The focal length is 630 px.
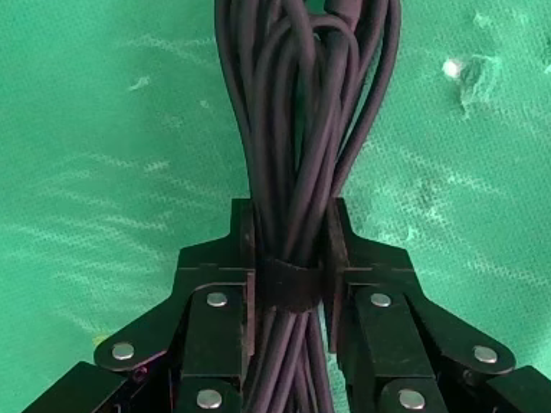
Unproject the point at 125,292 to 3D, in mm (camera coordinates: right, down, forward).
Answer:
(-41, 24, 171)

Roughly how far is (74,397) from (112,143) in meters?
0.084

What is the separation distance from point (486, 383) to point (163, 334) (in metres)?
0.055

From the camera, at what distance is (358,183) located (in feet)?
0.556

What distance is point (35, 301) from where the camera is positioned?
17.0 cm

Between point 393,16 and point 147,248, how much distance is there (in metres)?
0.087

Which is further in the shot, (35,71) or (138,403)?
(35,71)

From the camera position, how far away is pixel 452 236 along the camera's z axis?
0.569ft

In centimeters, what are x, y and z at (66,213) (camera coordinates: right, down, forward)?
(-5.6, 0.2, 16.7)

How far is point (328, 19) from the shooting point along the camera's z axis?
5.49 inches

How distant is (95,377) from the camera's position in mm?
100

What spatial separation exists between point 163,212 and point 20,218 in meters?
0.038

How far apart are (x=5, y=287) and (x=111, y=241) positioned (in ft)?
0.106

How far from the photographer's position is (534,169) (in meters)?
0.171

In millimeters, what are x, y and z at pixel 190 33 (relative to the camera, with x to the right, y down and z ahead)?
(-22, -45, 161)

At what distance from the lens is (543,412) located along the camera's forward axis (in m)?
0.096

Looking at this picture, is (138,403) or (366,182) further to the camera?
(366,182)

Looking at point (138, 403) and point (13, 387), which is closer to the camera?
point (138, 403)

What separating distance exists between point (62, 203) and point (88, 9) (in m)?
0.051

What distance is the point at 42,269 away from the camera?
0.169m

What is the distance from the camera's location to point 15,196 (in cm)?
16.5
